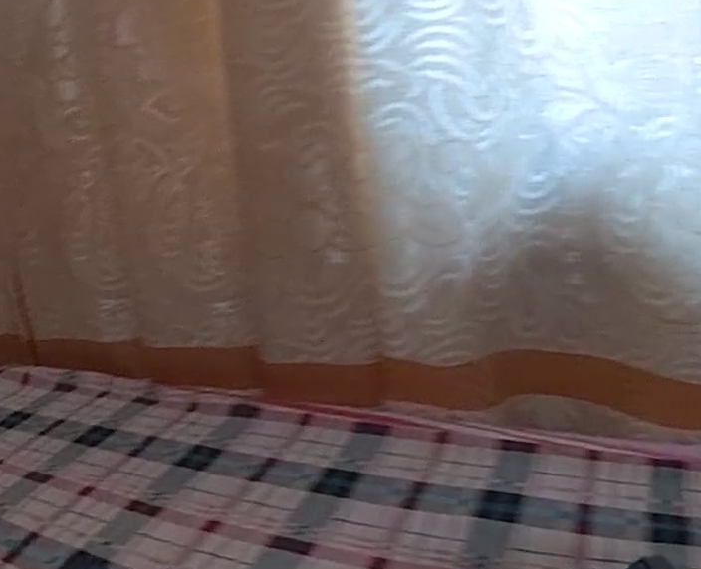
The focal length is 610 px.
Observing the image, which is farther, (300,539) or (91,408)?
(91,408)

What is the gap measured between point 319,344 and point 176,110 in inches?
6.88

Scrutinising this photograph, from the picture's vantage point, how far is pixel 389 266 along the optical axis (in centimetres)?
34.2

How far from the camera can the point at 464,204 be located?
1.068 ft

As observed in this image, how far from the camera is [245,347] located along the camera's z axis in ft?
1.33

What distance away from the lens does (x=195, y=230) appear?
0.39m

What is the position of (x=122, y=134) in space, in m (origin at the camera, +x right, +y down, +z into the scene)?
(-0.151, -0.104, 0.381)

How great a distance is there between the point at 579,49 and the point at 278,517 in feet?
0.98

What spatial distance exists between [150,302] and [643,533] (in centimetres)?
34.6

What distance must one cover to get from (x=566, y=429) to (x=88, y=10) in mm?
420

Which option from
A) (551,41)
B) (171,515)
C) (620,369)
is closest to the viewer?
(171,515)

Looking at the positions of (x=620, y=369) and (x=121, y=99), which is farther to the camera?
(x=121, y=99)

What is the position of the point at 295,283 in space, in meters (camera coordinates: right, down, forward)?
(-0.034, -0.001, 0.371)

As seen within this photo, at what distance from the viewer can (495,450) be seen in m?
0.32

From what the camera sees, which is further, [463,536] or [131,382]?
[131,382]

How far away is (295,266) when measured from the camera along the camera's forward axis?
36.7cm

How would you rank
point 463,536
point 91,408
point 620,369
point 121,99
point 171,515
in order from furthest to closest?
point 91,408
point 121,99
point 620,369
point 171,515
point 463,536

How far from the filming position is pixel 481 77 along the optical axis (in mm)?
306

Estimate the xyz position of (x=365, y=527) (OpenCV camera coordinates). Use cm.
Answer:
(0.7, 11.1, 26.4)

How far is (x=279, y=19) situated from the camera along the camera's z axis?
31.0 cm

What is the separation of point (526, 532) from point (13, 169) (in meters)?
0.43

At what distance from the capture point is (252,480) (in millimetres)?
305

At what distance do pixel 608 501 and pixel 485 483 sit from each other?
6.5 centimetres
